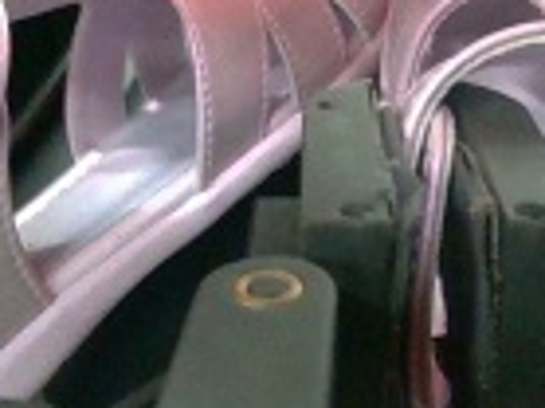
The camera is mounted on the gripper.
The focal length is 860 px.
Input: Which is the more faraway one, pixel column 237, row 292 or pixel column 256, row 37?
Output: pixel column 256, row 37
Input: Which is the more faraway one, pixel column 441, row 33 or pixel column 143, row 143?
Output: pixel column 143, row 143
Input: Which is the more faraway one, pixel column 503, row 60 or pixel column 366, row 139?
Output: pixel column 503, row 60
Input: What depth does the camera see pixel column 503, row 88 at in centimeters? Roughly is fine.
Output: 13
